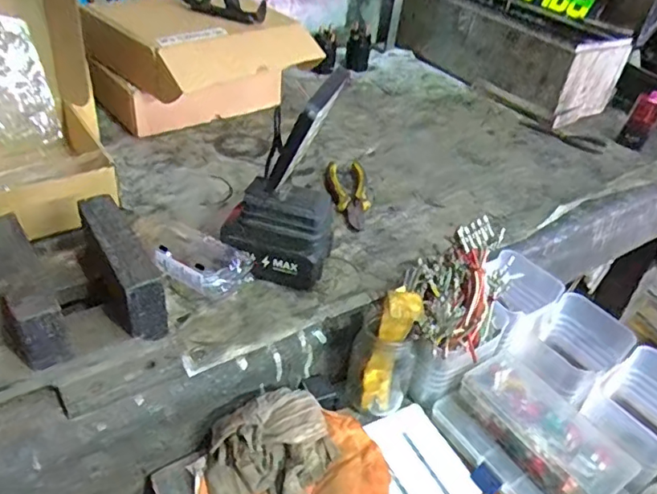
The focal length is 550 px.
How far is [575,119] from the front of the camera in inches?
42.25

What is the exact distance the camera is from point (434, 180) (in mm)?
829

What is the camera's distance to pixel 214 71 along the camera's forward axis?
2.535ft

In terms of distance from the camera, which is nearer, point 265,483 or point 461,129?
point 265,483

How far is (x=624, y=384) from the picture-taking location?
589 millimetres

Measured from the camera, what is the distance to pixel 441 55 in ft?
3.81

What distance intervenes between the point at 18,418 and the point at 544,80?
96.1cm

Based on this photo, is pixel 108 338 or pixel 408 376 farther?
pixel 408 376

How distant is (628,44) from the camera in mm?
1031

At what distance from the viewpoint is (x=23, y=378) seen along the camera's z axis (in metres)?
0.44

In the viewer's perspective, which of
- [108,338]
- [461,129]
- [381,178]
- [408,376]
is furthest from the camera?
[461,129]

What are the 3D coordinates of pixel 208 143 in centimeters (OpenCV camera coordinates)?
(-18.3, -15.7, 84.2)

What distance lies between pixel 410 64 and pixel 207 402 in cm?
91.6

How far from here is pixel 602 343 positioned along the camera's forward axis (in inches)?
24.05

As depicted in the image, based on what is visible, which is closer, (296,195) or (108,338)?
(108,338)

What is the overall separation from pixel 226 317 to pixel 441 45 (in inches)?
33.05

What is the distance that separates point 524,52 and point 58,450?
98.9cm

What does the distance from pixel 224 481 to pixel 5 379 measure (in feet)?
0.65

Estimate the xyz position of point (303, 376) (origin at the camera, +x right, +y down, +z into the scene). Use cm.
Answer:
(-2.6, 13.3, 56.7)

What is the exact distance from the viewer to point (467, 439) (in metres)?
0.55

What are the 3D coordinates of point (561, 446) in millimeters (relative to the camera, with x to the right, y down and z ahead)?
(220, 188, 522)

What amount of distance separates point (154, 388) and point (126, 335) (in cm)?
5.2

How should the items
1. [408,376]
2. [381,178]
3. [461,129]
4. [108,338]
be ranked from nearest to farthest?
1. [108,338]
2. [408,376]
3. [381,178]
4. [461,129]
